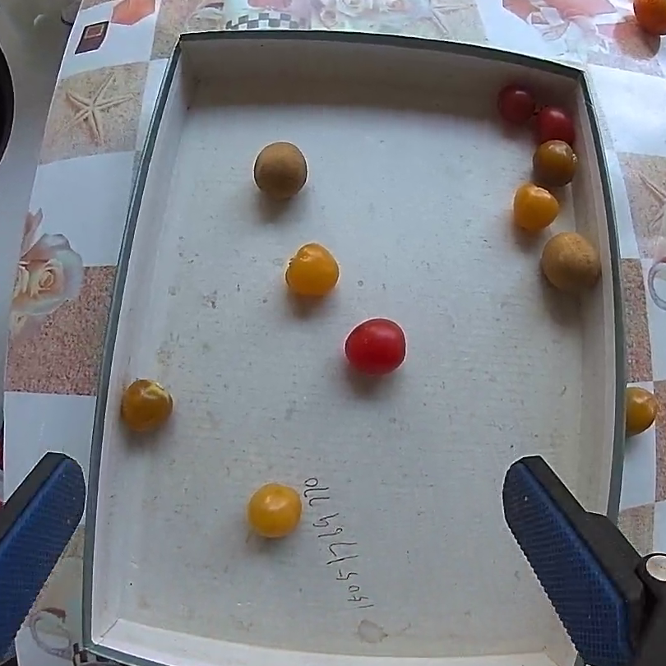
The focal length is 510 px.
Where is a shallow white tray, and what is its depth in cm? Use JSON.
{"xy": [156, 160], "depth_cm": 22.2}
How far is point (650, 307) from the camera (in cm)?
21.5
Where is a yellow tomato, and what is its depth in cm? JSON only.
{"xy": [273, 510], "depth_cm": 18.7}
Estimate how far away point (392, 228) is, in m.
0.227
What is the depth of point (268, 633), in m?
0.191
